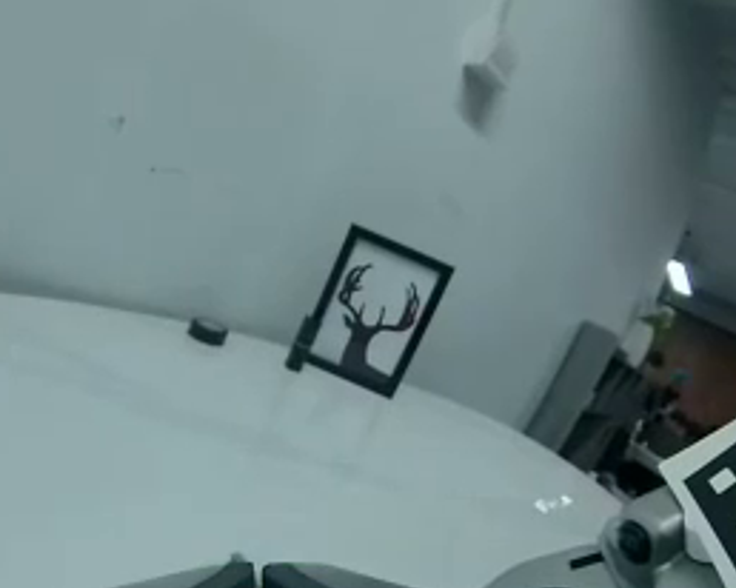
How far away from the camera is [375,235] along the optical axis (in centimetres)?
59.8

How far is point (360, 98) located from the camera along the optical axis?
627 mm

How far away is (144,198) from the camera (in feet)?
1.515

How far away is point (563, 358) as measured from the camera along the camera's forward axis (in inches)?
59.09

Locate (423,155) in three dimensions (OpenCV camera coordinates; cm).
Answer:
(9.8, -23.2, 74.3)

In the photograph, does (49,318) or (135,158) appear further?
(135,158)

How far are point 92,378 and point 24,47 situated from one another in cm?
35.4

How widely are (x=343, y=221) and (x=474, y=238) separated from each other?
1.138ft

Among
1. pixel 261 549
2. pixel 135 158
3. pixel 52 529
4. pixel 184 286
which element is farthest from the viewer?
pixel 184 286

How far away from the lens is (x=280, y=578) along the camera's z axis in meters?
0.087

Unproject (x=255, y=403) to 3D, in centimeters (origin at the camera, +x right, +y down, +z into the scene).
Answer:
(-10.7, 10.7, 39.9)

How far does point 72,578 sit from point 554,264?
1251 mm

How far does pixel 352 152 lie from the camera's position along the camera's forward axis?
0.645 m

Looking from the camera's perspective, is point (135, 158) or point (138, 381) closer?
point (138, 381)

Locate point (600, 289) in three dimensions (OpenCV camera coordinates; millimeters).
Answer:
(809, -28, 1506)

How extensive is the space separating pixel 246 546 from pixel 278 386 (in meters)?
0.262

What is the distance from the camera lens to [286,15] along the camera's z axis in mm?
513

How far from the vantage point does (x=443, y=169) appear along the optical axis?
786mm

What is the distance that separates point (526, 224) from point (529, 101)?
271 mm

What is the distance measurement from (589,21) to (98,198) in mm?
1150

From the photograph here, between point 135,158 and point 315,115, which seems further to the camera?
point 315,115

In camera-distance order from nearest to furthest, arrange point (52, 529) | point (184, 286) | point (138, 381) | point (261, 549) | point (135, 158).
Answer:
1. point (52, 529)
2. point (261, 549)
3. point (138, 381)
4. point (135, 158)
5. point (184, 286)

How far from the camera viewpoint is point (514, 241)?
40.10 inches
